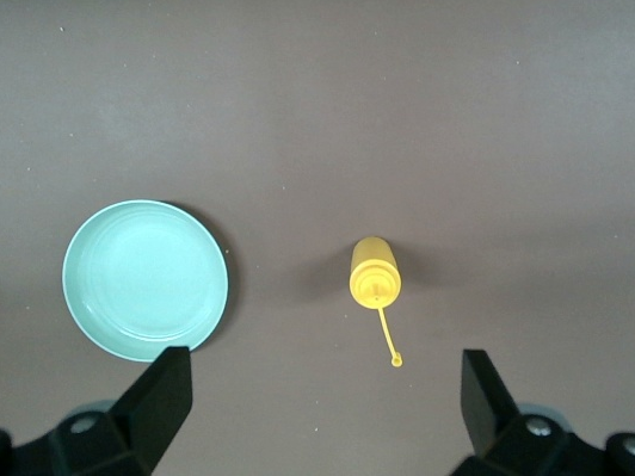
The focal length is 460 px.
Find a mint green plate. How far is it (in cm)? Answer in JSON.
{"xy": [145, 266], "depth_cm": 56.5}
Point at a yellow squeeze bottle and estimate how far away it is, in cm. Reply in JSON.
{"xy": [375, 278], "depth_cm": 41.9}
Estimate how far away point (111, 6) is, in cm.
54.6
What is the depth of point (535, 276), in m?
0.568
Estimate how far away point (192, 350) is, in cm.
55.1
